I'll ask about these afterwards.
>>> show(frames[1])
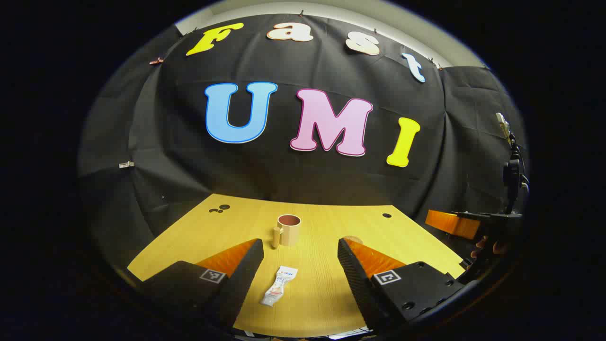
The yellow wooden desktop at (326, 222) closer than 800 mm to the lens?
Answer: yep
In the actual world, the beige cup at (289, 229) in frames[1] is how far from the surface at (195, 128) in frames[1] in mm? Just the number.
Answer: 653
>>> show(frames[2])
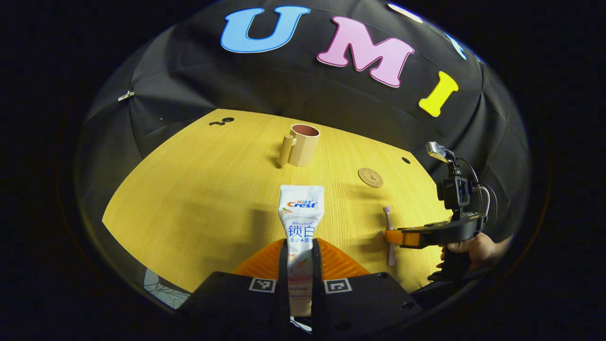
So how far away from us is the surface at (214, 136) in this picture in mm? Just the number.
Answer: 429
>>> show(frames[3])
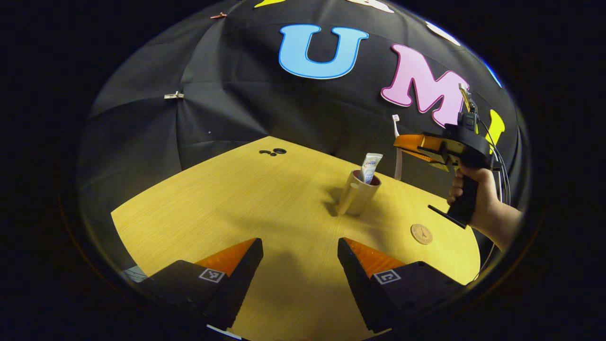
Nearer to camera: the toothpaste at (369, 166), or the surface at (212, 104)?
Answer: toothpaste at (369, 166)
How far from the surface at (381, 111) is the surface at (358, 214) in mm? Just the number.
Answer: 392
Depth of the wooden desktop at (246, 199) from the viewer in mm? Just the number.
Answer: 312
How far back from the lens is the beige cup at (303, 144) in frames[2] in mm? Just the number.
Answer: 341
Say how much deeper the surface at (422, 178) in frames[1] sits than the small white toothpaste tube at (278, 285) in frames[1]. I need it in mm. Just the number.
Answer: 466
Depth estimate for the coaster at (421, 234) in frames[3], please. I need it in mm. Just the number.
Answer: 304
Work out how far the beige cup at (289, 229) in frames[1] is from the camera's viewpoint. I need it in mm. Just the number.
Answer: 419
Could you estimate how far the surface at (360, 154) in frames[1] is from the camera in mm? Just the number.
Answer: 658
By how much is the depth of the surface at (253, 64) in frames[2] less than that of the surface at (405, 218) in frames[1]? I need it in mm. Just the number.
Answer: 248
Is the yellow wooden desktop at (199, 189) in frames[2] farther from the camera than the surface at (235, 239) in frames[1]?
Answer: nope
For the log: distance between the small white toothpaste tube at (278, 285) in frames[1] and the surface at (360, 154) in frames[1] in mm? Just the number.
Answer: 651
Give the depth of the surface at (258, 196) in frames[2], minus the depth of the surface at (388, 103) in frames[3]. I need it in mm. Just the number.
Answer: -104
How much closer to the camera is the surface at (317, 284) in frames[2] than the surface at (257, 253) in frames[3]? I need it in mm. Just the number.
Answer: 51
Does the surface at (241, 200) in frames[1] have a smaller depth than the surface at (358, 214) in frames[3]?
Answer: nope
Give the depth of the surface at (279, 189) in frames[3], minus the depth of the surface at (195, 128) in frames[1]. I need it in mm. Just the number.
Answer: -185
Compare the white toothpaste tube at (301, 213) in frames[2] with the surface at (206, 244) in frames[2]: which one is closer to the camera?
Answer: white toothpaste tube at (301, 213) in frames[2]
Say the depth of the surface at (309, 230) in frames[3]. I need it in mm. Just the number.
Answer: 276
